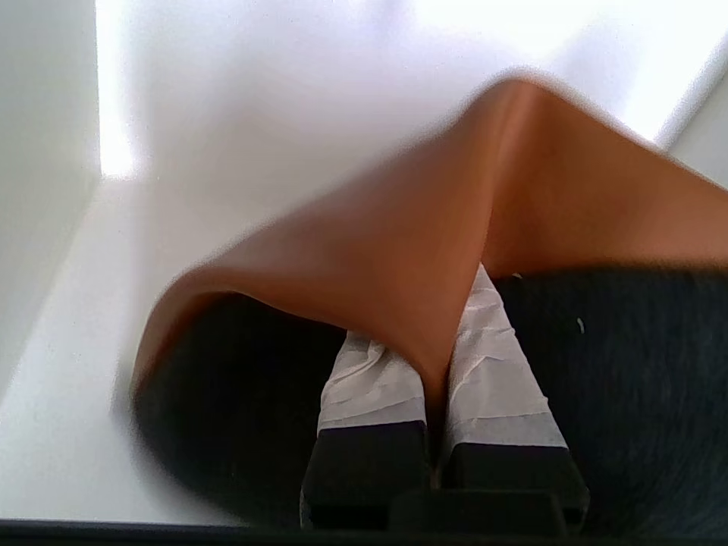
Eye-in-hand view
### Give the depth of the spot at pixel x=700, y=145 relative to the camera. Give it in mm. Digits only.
636

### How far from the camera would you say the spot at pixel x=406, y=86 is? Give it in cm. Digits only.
56.2

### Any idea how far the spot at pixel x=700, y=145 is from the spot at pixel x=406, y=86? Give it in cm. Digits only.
40.2

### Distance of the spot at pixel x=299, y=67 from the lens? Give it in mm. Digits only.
534

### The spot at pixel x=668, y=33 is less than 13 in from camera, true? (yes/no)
no

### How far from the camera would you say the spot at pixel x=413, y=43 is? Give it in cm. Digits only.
53.2

